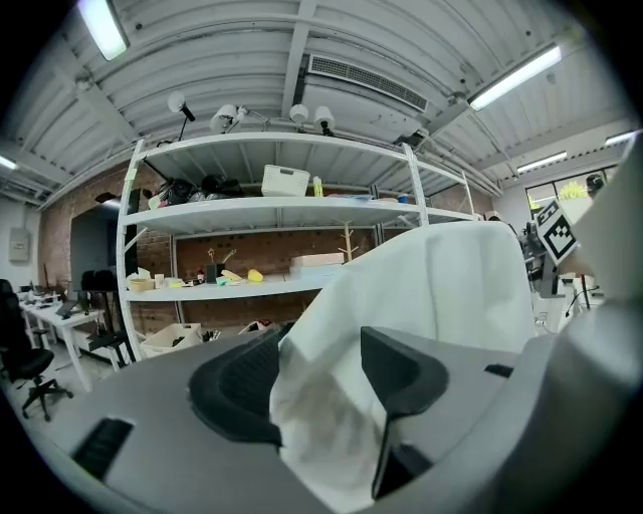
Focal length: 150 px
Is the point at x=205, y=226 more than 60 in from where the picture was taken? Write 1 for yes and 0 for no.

0

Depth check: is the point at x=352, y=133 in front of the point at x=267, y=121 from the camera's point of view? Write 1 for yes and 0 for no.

0

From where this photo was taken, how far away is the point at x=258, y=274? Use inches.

30.3 in

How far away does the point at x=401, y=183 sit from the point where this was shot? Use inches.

56.2 in

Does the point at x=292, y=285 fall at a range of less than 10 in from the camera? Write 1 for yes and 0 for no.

0

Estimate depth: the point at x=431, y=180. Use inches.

50.6 in

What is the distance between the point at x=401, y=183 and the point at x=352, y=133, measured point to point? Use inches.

32.1 in

